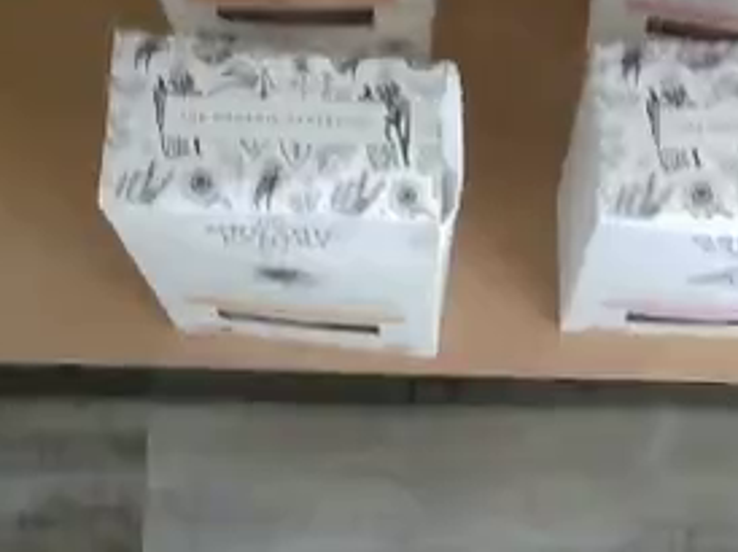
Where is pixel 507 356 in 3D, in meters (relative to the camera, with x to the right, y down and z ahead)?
(0.063, 0.036, 0.729)

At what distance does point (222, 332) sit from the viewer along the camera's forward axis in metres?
0.732

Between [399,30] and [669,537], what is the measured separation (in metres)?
0.272

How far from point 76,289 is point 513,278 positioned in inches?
7.83

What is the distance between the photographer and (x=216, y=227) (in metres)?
0.577

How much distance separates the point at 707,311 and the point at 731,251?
0.295ft

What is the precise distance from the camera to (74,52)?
777 mm

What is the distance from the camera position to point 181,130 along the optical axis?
0.565 metres

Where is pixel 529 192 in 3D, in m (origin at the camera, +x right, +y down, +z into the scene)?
(0.074, -0.038, 0.750)

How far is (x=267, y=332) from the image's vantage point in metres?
0.719

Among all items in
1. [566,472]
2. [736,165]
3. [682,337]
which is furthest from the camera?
[566,472]

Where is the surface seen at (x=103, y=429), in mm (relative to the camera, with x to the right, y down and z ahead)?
(-131, 76, 800)

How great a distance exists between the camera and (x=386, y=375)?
80.3 centimetres

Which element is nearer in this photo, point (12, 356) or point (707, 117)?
point (707, 117)

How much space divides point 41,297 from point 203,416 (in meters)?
0.106

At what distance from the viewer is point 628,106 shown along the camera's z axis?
22.24 inches

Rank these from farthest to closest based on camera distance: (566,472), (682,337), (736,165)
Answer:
(566,472)
(682,337)
(736,165)

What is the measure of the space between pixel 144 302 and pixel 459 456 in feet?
0.565

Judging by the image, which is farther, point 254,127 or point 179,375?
point 179,375

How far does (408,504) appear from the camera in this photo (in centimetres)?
78.3

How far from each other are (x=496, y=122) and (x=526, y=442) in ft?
0.515

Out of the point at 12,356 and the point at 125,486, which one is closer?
the point at 12,356

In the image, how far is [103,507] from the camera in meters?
0.788
